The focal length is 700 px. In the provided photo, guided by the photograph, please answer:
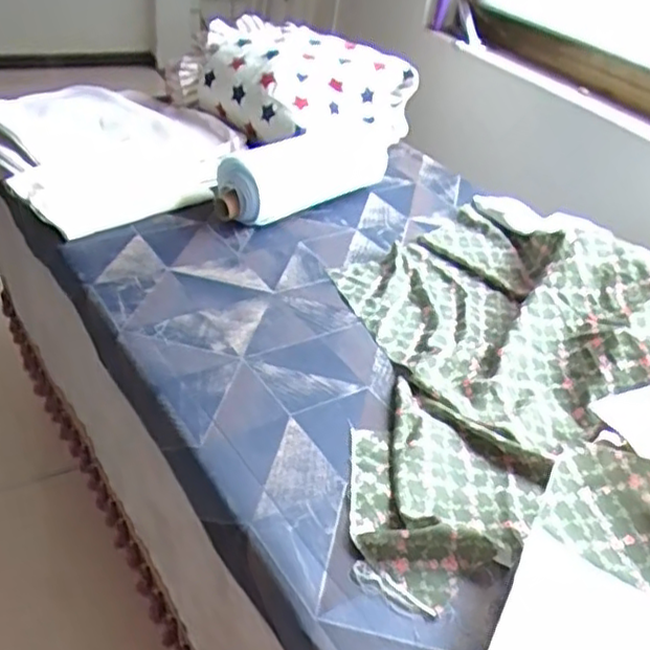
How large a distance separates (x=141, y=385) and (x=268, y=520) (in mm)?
272

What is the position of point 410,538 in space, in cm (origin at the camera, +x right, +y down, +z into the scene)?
(8.8, 21.9, 71.7)

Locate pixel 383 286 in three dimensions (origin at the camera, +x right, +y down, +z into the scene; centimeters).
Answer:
(9.7, -6.4, 115.5)

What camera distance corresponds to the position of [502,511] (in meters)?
0.798

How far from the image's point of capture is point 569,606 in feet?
2.111

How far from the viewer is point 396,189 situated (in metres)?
1.471

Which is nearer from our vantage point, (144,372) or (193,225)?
(144,372)

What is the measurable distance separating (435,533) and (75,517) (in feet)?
3.816

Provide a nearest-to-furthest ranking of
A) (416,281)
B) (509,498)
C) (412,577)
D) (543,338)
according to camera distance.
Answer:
(412,577), (509,498), (543,338), (416,281)

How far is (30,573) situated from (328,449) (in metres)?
1.086

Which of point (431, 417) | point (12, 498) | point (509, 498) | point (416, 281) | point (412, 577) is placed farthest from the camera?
point (12, 498)

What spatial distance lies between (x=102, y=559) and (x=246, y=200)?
0.912 m

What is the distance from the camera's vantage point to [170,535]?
3.517ft

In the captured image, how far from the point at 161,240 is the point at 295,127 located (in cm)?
39.7

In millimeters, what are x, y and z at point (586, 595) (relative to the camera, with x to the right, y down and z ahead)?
(246, 254, 658)

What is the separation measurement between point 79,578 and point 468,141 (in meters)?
1.366

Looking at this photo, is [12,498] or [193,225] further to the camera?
[12,498]

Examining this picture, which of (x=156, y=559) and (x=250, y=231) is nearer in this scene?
(x=156, y=559)

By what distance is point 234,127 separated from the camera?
60.51 inches

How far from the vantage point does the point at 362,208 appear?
4.477ft

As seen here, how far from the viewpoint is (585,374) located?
0.973m

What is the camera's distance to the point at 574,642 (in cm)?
62.3

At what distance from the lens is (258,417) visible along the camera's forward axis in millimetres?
883
